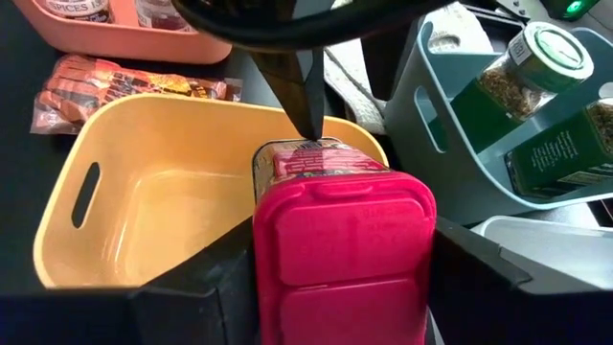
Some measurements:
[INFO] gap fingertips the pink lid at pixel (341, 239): 34mm
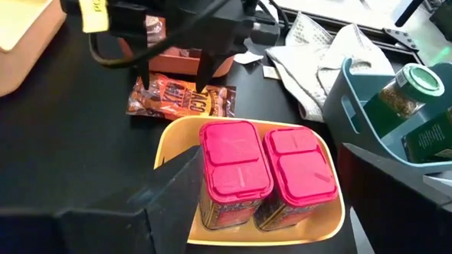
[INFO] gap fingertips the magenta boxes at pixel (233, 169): 76mm
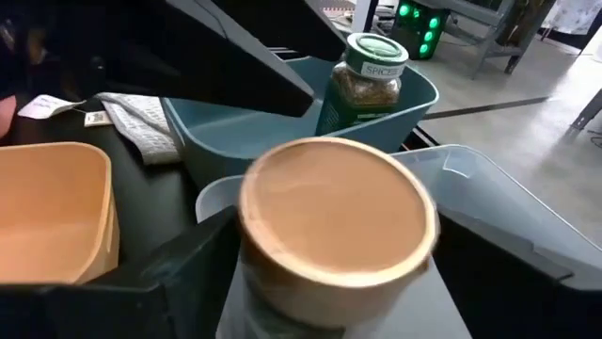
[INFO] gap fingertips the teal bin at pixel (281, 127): 214mm
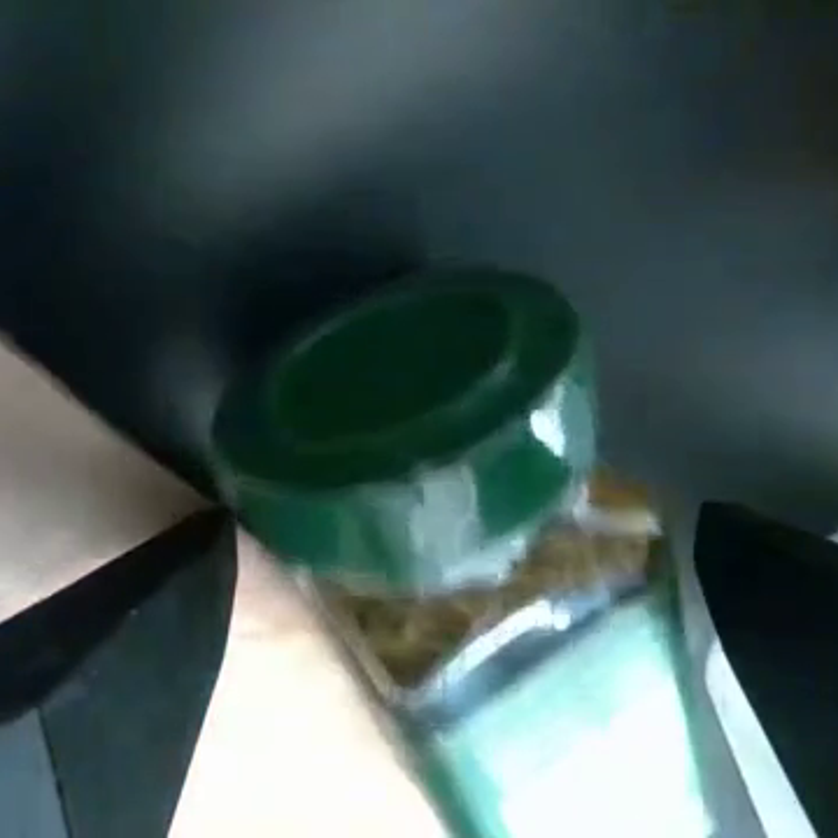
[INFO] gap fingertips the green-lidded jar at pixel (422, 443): 35mm
